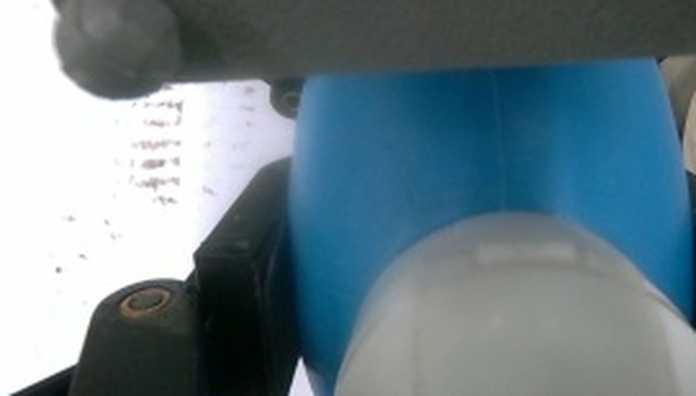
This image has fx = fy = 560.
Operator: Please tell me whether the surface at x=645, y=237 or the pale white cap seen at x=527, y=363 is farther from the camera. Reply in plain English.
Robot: Of the surface at x=645, y=237 and the pale white cap seen at x=527, y=363, the more distant from the viewpoint is the surface at x=645, y=237.
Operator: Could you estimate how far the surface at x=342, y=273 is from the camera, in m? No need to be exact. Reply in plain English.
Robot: In this image, the depth of the surface at x=342, y=273 is roughly 0.08 metres.
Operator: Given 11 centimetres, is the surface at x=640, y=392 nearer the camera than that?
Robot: yes
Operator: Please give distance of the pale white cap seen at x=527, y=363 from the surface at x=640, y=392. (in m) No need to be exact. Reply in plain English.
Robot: The 3D distance between the pale white cap seen at x=527, y=363 and the surface at x=640, y=392 comes to 0.01 metres.
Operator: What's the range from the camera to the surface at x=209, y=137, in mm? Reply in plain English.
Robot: In camera coordinates, the surface at x=209, y=137 has a depth of 333 millimetres.
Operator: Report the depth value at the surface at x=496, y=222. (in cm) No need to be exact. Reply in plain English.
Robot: The surface at x=496, y=222 lies at roughly 6 centimetres from the camera.
